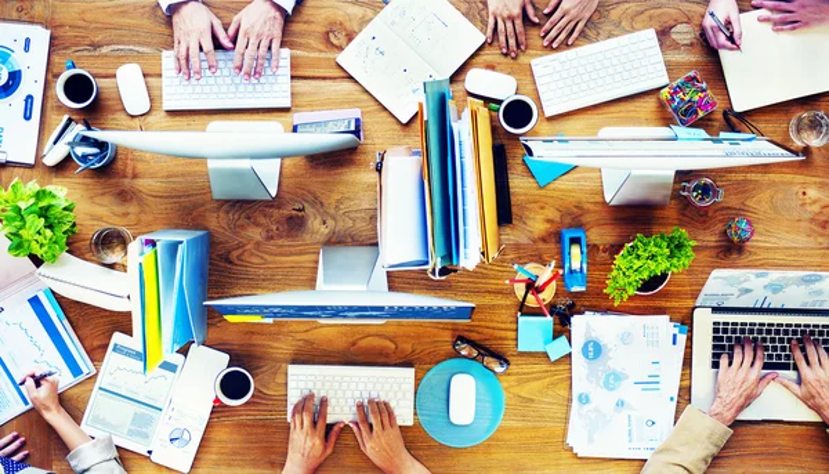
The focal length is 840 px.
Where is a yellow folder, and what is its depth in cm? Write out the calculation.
Pixel: (485, 178)
Endpoints: (478, 100), (491, 261)
Span in the image = √((491 − 478)² + (261 − 100)²) = 162 px
Actual span ≈ 29.5 cm
Distance = focal length × actual span / span in the image = 840 × 29.5 / 162 = 153.0 cm
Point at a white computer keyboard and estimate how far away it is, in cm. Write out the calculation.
Pixel: (600, 72)
Endpoints: (538, 87), (661, 55)
Span in the image = √((661 − 538)² + (87 − 55)²) = 127 px
Actual span ≈ 26.9 cm
Distance = focal length × actual span / span in the image = 840 × 26.9 / 127 = 177.9 cm
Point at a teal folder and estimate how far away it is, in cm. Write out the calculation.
Pixel: (441, 170)
Endpoints: (435, 80), (445, 266)
Span in the image = √((445 − 435)² + (266 − 80)²) = 186 px
Actual span ≈ 32.9 cm
Distance = focal length × actual span / span in the image = 840 × 32.9 / 186 = 148.6 cm
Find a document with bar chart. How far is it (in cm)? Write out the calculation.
Pixel: (623, 384)
Endpoints: (610, 456), (637, 317)
Span in the image = √((637 − 610)² + (456 − 317)²) = 142 px
Actual span ≈ 30.4 cm
Distance = focal length × actual span / span in the image = 840 × 30.4 / 142 = 179.8 cm
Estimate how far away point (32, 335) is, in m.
1.812
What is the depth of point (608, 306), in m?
1.796
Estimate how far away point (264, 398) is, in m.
1.821
